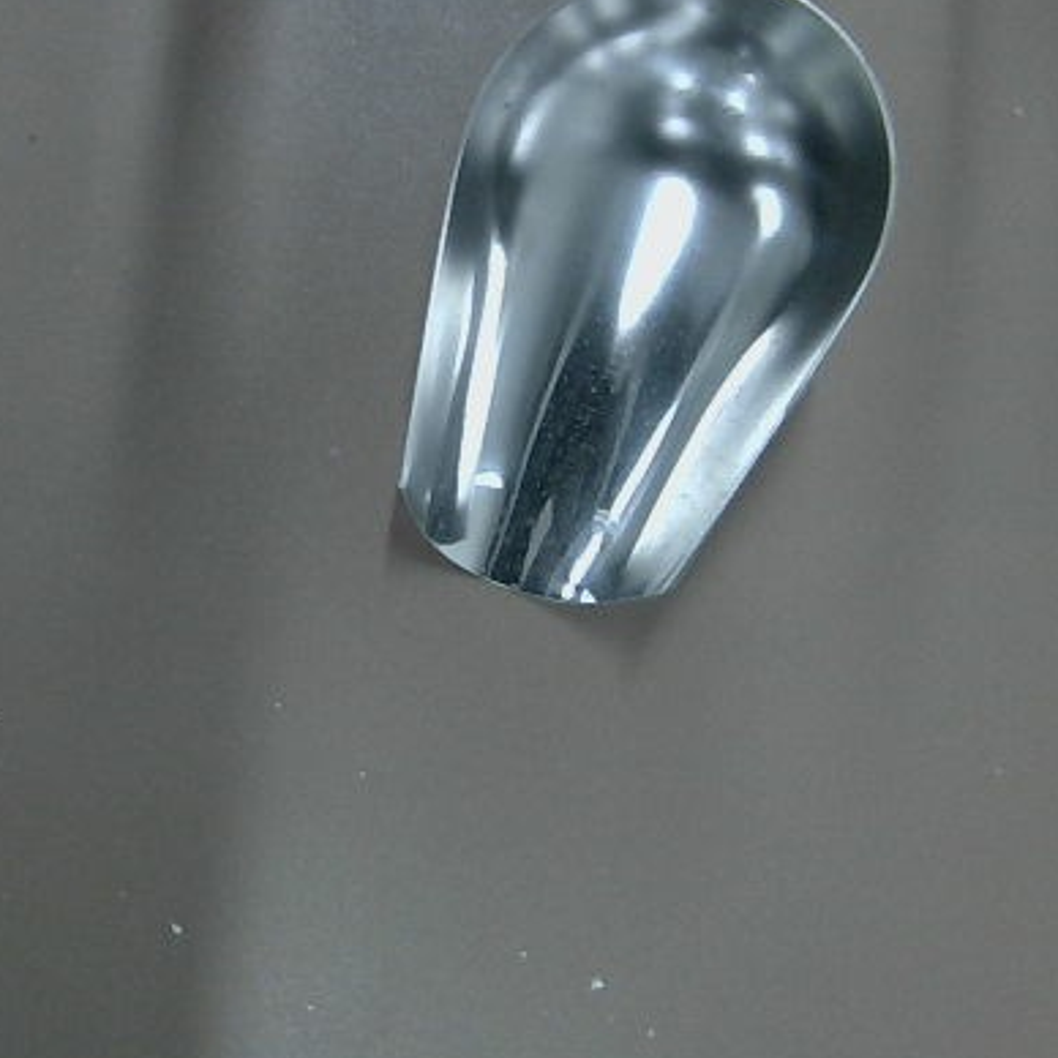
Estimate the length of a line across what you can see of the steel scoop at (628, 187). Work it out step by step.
Actual size: about 9.5 cm
Edges: (465, 147), (875, 249)
Apparent size = sqrt((875 - 465)^2 + (249 - 147)^2) = 422 px
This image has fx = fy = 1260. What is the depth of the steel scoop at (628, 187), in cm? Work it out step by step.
Distance = focal length * actual size / apparent size = 1260 * 9.5 / 422 = 28.4 cm
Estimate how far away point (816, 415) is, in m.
0.318
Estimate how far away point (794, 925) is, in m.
0.308
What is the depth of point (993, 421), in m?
0.319
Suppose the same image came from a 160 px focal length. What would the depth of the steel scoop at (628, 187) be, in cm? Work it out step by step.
Distance = focal length * actual size / apparent size = 160 * 9.5 / 422 = 3.6 cm
